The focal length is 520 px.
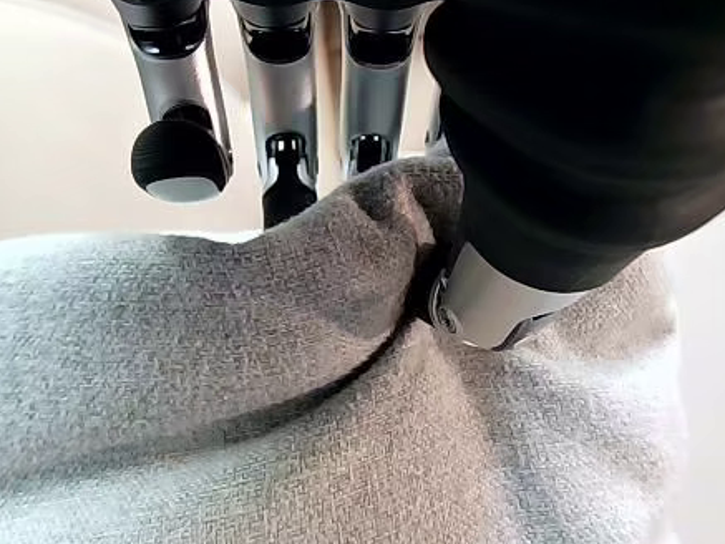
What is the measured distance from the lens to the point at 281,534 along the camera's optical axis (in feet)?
0.284

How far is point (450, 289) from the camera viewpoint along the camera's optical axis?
0.093m

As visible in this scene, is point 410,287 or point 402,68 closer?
point 410,287

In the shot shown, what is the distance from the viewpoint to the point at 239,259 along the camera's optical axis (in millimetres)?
83

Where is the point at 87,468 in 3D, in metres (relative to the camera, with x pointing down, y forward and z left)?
(0.033, 0.085, 0.046)

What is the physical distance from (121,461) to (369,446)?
1.64 inches

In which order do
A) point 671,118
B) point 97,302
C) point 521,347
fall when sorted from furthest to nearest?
point 521,347, point 97,302, point 671,118

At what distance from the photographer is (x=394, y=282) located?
94mm

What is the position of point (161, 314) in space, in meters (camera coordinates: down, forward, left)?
(0.007, 0.081, 0.032)

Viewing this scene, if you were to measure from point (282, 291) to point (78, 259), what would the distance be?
35mm

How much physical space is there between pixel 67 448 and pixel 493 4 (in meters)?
0.090

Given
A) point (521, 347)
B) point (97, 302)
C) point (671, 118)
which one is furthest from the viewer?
point (521, 347)

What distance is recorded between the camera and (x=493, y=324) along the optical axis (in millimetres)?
94

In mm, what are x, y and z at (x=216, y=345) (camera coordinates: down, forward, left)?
(12, 81, 23)

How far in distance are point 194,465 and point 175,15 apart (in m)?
0.092

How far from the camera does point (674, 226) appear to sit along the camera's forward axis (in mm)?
67

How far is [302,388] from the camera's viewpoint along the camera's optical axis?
8.7 cm

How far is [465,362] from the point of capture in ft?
0.344

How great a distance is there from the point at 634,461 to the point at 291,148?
0.371ft

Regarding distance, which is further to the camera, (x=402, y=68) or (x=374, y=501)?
(x=402, y=68)

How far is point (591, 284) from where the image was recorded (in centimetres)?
8.3

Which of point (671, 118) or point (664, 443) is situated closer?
point (671, 118)

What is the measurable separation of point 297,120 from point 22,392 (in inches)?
3.74
